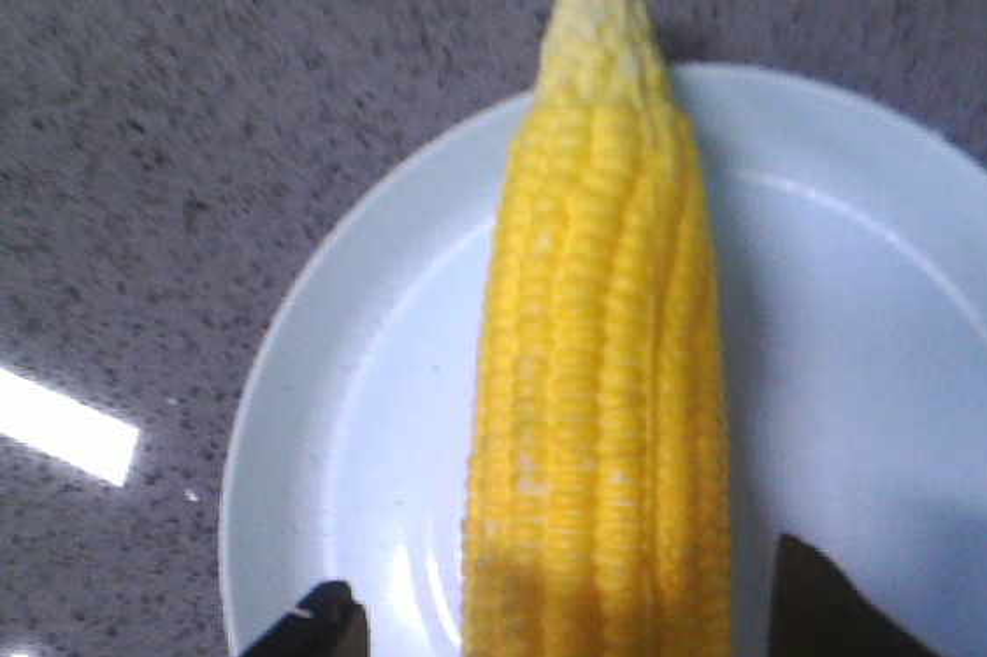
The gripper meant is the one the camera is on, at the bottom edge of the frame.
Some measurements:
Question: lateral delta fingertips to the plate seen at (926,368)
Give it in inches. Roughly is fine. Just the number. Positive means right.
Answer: +3

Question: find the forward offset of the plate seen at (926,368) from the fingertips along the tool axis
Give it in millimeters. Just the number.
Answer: 65

